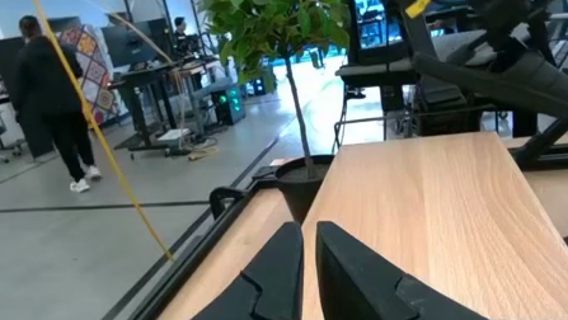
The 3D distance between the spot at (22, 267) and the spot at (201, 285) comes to 111 in.
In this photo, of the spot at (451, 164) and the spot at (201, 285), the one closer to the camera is the spot at (451, 164).
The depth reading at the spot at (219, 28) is 23 in.
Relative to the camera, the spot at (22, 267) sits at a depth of 108 in.
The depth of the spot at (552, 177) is 27 in.
